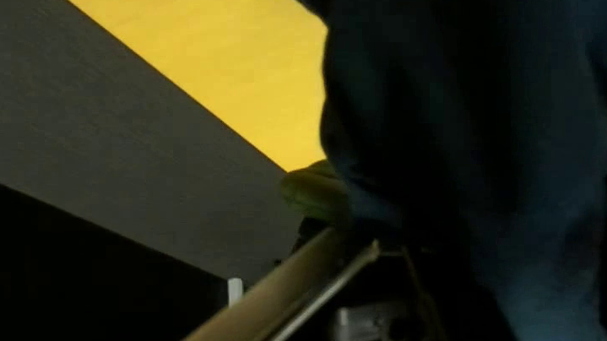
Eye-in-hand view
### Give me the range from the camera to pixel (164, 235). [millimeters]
~2612 millimeters

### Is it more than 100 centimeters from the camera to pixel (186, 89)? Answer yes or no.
no

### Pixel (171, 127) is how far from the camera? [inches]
~77 inches

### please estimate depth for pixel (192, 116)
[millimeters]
~1903 millimeters

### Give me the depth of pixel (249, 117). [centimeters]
~59 centimeters

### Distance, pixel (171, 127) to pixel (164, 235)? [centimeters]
~79 centimeters

